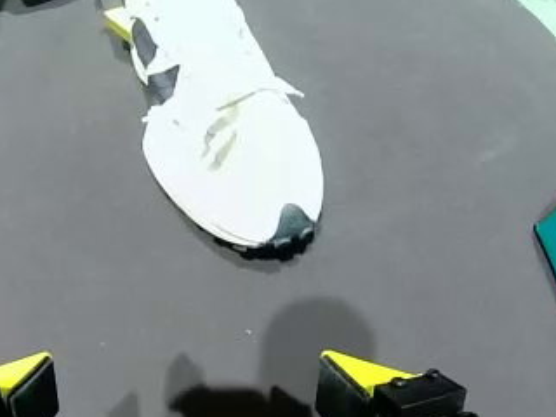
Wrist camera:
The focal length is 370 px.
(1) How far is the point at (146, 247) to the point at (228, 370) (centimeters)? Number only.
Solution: 10
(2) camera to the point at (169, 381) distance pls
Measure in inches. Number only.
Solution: 8
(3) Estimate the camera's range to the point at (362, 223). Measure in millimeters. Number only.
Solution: 265
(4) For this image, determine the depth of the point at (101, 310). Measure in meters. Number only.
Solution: 0.22
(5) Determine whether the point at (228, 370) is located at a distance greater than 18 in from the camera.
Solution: no
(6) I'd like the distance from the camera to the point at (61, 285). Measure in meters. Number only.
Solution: 0.23
